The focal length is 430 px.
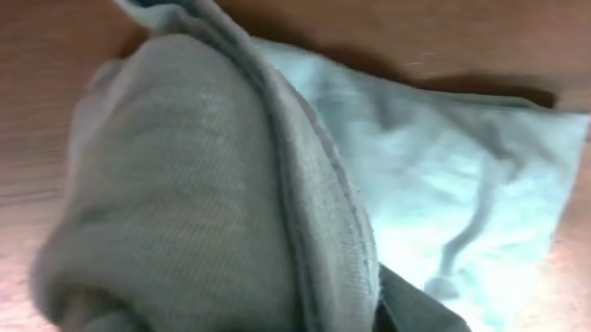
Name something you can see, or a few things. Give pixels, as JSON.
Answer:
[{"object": "gathered cloth", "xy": [207, 206]}]

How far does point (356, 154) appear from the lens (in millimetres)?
234

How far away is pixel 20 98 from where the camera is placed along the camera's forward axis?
0.671ft

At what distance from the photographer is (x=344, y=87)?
0.218 meters

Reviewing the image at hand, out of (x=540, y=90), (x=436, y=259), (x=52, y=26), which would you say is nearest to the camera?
(x=52, y=26)

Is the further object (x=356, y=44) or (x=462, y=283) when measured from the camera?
(x=462, y=283)

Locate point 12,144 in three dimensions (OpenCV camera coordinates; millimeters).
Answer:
(-129, -10, 212)

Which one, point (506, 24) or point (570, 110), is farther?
point (570, 110)

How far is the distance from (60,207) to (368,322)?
20.1 centimetres

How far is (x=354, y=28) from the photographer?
207 mm

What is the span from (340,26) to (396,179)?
90 millimetres

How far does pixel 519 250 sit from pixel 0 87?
0.295 m

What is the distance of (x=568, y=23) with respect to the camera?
0.712 ft

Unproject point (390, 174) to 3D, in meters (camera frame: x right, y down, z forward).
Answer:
(0.053, 0.004, 0.239)

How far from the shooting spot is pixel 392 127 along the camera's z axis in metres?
0.228

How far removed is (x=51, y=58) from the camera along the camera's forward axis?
0.199 m

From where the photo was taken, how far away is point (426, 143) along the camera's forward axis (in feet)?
0.762
